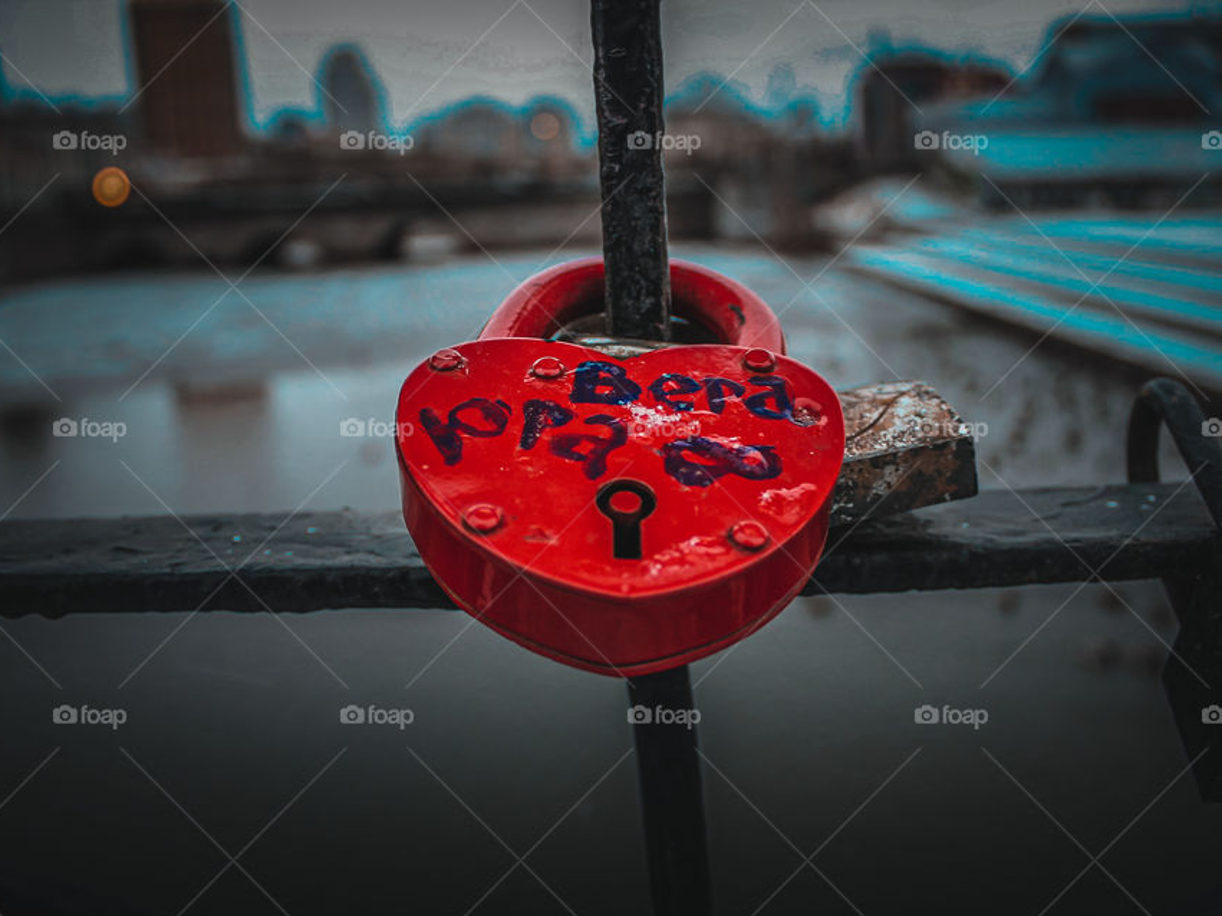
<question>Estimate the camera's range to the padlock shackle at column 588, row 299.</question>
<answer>6.8 in or so.</answer>
